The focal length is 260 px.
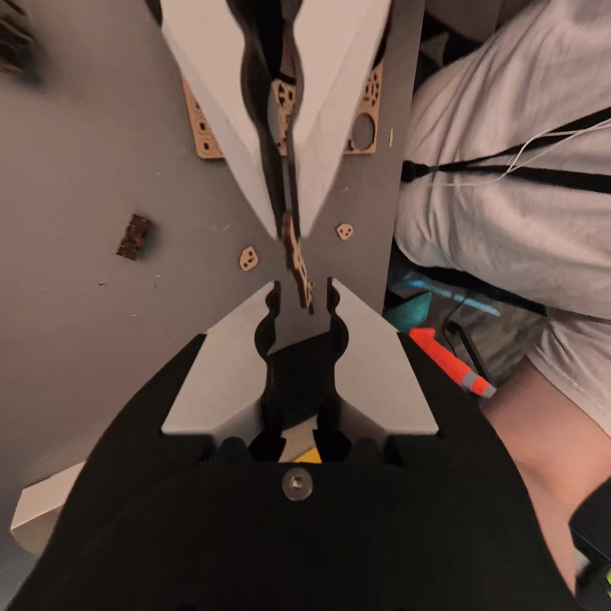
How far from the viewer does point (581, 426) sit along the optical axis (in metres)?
0.242

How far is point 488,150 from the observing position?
1.031ft

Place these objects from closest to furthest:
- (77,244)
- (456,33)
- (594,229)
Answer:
(77,244) < (594,229) < (456,33)

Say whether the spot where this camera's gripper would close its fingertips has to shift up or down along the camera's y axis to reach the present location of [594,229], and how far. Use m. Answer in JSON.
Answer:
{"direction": "up", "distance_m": 0.062}

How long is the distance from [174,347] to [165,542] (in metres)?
0.224

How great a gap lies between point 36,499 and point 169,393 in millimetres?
265

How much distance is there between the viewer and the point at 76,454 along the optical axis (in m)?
0.234

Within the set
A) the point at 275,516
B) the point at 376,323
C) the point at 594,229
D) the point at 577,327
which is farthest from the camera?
the point at 577,327

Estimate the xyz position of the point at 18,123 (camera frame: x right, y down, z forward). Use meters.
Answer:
(-0.161, -0.102, 0.144)

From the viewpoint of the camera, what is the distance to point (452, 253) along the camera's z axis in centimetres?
41.8

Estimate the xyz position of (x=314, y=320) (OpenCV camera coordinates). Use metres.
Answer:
(0.012, 0.019, 0.325)

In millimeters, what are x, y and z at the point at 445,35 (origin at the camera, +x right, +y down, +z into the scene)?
(258, -498, 473)

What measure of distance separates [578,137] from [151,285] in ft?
1.398

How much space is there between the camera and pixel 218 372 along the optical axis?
3.11 inches

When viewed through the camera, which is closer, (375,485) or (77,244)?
(375,485)

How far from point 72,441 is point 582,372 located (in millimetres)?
483

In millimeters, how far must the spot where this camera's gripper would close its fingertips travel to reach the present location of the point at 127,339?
171

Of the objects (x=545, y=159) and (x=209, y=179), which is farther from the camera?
(x=545, y=159)

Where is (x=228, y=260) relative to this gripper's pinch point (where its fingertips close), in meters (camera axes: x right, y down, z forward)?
(-0.071, -0.027, 0.084)

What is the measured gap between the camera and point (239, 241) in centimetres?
23.6

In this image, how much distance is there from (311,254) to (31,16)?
231 millimetres

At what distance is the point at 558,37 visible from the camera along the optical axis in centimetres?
25.3

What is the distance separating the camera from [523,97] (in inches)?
11.20

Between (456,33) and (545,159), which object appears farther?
(456,33)

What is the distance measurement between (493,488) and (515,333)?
3.931 metres

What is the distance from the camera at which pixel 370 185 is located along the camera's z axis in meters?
0.289

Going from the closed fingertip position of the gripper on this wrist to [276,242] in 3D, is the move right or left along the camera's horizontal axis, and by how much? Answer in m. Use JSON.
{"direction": "left", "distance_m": 0.028}
